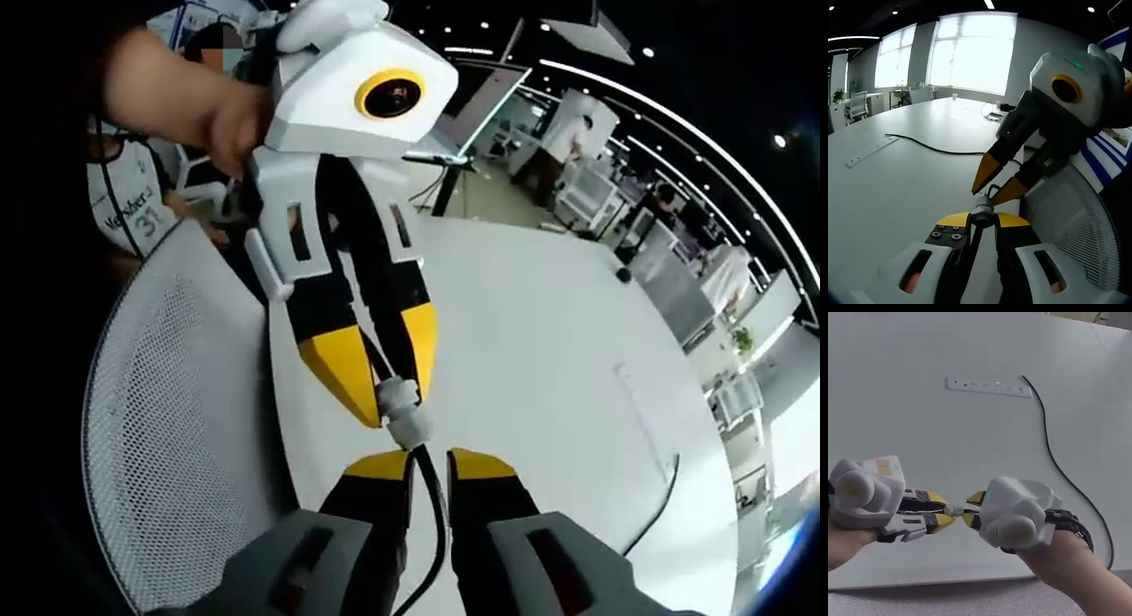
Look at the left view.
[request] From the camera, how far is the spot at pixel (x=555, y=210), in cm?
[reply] About 287.2 centimetres from the camera.
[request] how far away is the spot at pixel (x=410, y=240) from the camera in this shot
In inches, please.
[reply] 5.1 inches from the camera.
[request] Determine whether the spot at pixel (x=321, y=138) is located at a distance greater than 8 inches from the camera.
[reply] No.
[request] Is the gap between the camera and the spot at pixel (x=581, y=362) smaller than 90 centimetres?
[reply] Yes.
